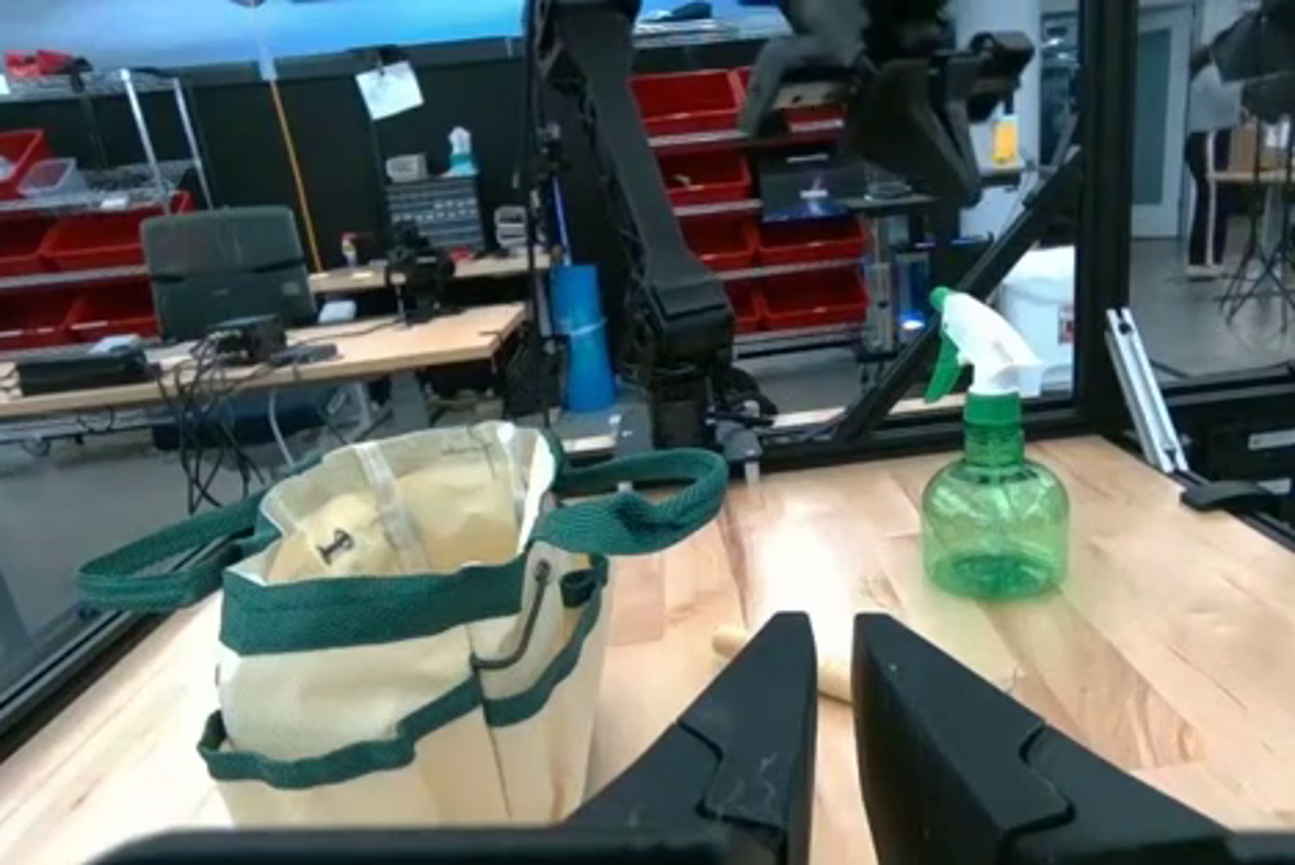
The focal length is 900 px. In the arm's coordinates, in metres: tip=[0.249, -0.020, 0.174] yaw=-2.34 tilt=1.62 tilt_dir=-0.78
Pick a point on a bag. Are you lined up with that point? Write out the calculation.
Bag: pixel (412, 603)
Spot straight below the gripper: below the picture
Offset right in the picture ~ -0.112 m
Offset up in the picture ~ 0.138 m
Picture right, in the arm's axes = (cos(yaw), sin(yaw)) = (cos(-2.34), sin(-2.34)) = (-0.696, -0.718)
Picture up, in the arm's axes = (-sin(yaw), cos(yaw)) = (0.718, -0.696)
Move = offset right * picture right + offset up * picture up = -0.112 * (-0.696, -0.718) + 0.138 * (0.718, -0.696) = (0.177, -0.016) m
Goal = tip + move = (0.249, -0.020) + (0.177, -0.016) = (0.426, -0.036) m
Length of the move = sqrt(0.177**2 + (-0.016)**2) = 0.178 m
Lined up (within 0.02 m)? 0.178 >= 0.02, so no
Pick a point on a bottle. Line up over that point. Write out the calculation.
Bottle: pixel (998, 496)
Spot straight below the gripper: below the picture
Offset right in the picture ~ 0.116 m
Offset up in the picture ~ 0.380 m
Picture right, in the arm's axes = (cos(yaw), sin(yaw)) = (cos(-2.34), sin(-2.34)) = (-0.696, -0.718)
Picture up, in the arm's axes = (-sin(yaw), cos(yaw)) = (0.718, -0.696)
Move = offset right * picture right + offset up * picture up = 0.116 * (-0.696, -0.718) + 0.380 * (0.718, -0.696) = (0.192, -0.348) m
Goal = tip + move = (0.249, -0.020) + (0.192, -0.348) = (0.441, -0.368) m
Length of the move = sqrt(0.192**2 + (-0.348)**2) = 0.397 m
Lined up to begin with (within 0.02 m)? 0.397 >= 0.02, so no
